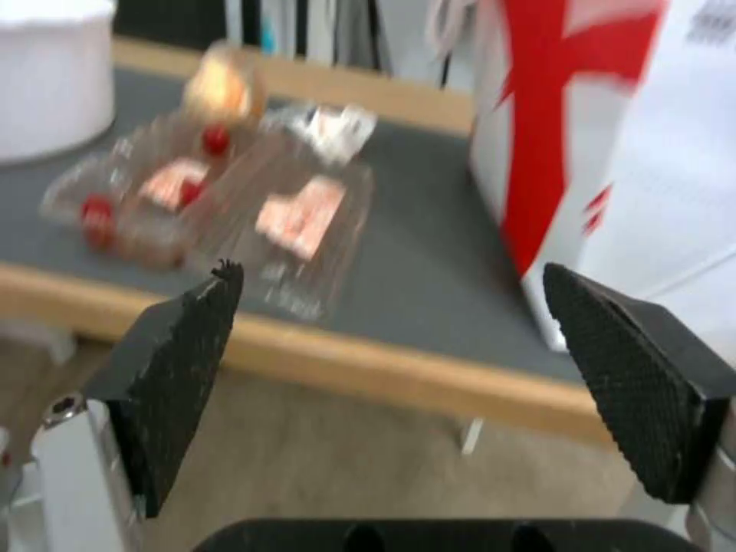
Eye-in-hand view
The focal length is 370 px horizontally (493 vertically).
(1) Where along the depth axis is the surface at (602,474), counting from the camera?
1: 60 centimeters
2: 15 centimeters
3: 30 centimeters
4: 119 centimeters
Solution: 4
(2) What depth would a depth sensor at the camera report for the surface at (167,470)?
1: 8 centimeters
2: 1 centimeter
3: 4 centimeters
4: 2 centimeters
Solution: 1
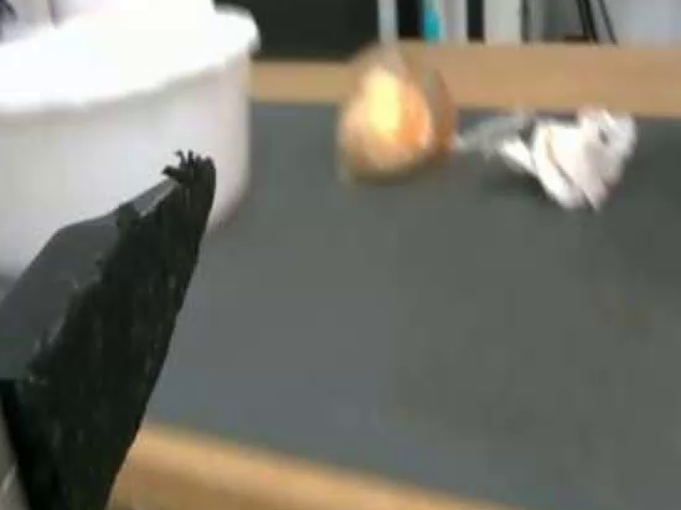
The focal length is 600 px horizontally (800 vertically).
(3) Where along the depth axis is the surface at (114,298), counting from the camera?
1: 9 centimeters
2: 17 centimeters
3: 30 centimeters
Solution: 1
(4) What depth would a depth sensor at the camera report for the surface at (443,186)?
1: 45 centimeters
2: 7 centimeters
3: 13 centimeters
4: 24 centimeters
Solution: 1
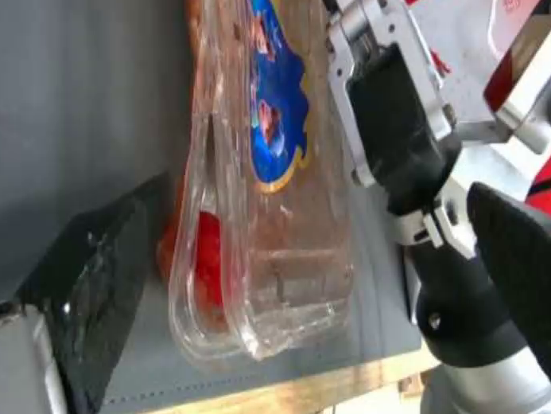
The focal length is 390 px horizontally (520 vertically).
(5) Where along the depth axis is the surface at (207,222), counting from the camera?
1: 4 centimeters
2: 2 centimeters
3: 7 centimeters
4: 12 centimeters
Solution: 4
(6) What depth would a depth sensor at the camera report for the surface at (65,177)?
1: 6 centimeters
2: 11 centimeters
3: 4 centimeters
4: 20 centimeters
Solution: 2
